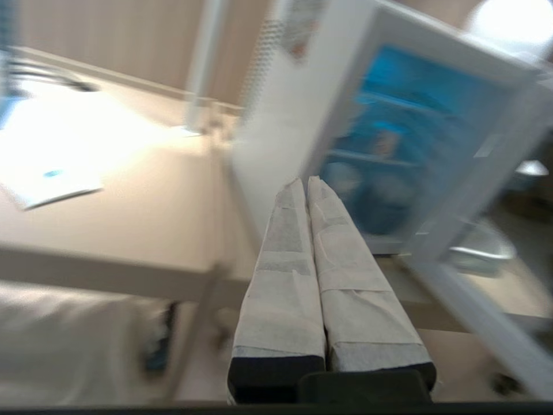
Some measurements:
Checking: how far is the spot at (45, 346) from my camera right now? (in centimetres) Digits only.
84.2
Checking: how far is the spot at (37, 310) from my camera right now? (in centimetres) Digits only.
82.2
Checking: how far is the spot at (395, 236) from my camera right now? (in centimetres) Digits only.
83.7
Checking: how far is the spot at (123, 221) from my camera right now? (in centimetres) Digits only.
67.0
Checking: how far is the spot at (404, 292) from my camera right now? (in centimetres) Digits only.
78.8
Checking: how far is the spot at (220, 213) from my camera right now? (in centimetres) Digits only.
74.2
